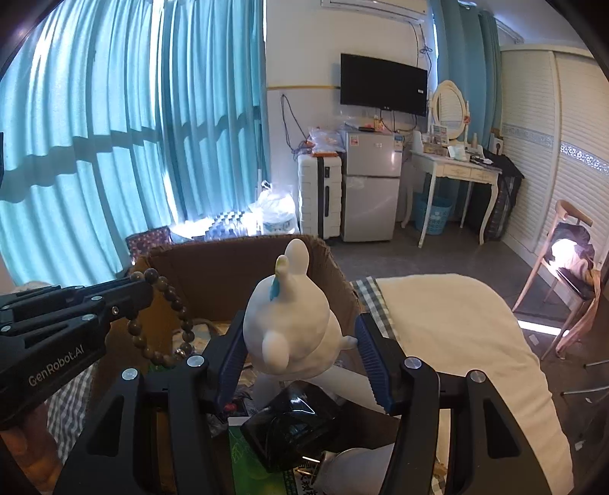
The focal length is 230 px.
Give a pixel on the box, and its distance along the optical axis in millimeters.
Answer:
(213, 274), 281 millimeters

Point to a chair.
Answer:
(582, 288)

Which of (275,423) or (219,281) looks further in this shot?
(219,281)

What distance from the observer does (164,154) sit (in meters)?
1.613

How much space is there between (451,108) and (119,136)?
2536 mm

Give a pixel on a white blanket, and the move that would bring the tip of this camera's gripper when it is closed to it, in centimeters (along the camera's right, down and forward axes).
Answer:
(449, 328), offset (23.5, 8.0, 18.6)

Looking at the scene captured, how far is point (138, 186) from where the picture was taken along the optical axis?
1389mm

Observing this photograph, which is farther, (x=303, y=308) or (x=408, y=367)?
(x=303, y=308)

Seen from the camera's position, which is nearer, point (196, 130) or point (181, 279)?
point (181, 279)

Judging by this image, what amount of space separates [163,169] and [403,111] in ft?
6.692

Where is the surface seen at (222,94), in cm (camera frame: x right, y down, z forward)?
(-65.5, -129.0, 147.6)

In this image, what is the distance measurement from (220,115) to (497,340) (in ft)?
6.807

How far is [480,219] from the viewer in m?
1.698

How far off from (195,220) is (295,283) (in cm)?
220.6

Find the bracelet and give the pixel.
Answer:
(173, 316)

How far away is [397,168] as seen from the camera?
143.9 centimetres

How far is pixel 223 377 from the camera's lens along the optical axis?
7.1 cm

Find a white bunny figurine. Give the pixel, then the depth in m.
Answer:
[289, 328], 0.090 m

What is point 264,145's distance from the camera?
5.522ft

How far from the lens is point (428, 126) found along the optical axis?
1485 millimetres

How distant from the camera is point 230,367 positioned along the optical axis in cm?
7.9

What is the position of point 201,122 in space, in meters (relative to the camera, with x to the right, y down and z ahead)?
(-0.840, -1.097, 1.583)
